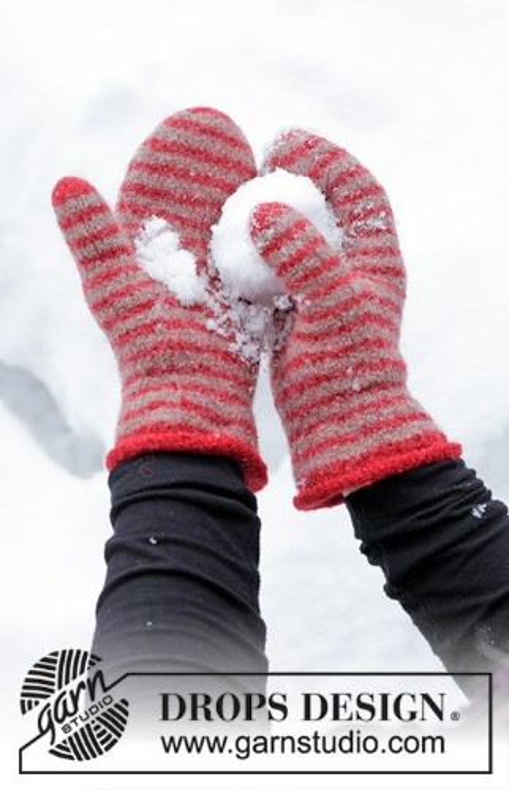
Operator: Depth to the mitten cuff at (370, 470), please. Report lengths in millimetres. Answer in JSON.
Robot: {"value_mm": 1013}
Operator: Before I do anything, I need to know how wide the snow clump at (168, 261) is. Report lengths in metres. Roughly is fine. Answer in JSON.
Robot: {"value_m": 0.04}
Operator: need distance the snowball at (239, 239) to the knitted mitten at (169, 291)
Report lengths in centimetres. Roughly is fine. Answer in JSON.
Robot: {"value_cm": 7}
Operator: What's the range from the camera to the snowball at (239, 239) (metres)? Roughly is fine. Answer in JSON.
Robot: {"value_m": 1.11}
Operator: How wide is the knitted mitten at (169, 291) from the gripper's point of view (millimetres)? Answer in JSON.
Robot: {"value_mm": 100}
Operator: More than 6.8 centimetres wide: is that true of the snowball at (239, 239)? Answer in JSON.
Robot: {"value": true}
